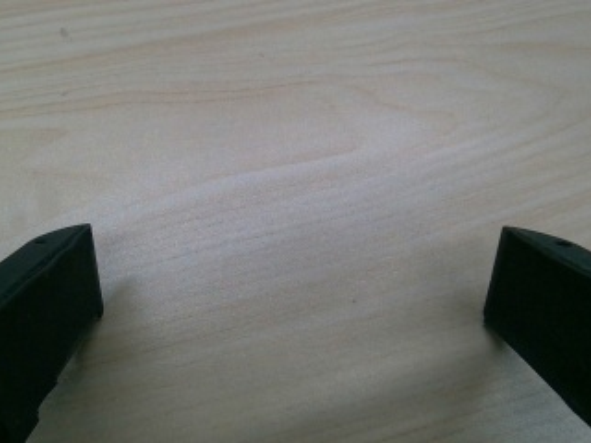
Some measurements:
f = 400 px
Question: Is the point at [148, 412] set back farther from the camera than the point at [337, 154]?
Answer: Nope.

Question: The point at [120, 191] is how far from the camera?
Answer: 4.4 in.

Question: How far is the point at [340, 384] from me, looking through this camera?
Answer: 3.7 in.

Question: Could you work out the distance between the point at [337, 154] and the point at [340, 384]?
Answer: 2.5 in.

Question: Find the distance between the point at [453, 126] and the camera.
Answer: 5.1 in.

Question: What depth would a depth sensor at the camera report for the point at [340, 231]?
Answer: 4.4 in.

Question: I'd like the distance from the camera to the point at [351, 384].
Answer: 3.7 in.

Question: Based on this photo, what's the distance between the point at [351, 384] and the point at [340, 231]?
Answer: 1.5 in.

